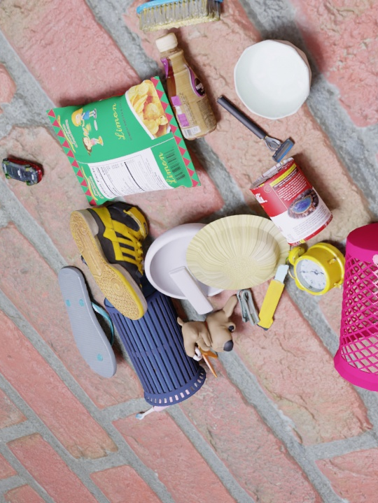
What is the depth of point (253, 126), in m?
1.032
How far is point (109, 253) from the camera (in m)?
1.172
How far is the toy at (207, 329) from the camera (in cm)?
124.9
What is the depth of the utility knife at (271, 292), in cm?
119.2
